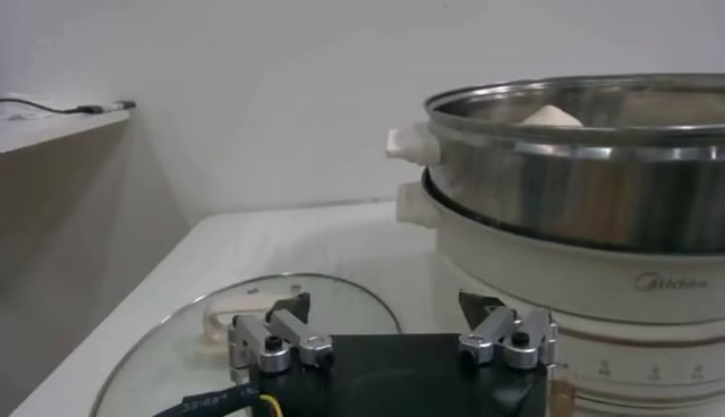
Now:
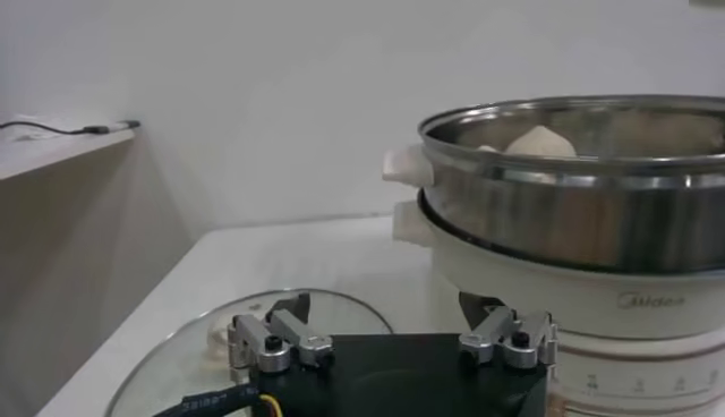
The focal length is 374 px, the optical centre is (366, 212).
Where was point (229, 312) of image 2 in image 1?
[226, 296]
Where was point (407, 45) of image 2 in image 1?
[411, 25]
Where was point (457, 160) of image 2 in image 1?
[465, 134]
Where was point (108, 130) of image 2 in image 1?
[102, 110]
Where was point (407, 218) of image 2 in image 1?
[411, 199]
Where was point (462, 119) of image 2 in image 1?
[470, 98]
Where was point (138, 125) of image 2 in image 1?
[134, 105]
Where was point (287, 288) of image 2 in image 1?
[286, 273]
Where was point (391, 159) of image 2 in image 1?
[394, 135]
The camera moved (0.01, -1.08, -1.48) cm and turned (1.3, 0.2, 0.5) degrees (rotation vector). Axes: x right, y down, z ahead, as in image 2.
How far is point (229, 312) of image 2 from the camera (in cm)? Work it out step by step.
Same point in image 1: (226, 296)
Lens distortion: small
With the camera's turn undone = (226, 296) rotated by (-1.3, -0.2, -0.5) degrees = (225, 306)
Disparity in y = 306 - 312 = -6 px, too small to triangulate
Depth: about 46.7 cm
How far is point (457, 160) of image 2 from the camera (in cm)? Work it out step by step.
Same point in image 1: (465, 134)
Lens distortion: small
With the camera's turn undone = (465, 134) rotated by (-1.3, -0.2, -0.5) degrees = (463, 142)
Disparity in y = 142 - 160 = -18 px
Pixels from centre = 142 - 212 = -70 px
Depth = (focal length * move down - pixels from centre * move ahead) / disparity = (374 * (-1.08) - (-70) * (-1.48)) / (-18) = (-403.92 - 103.6) / (-18) = -507.52 / (-18) = 28.2 cm
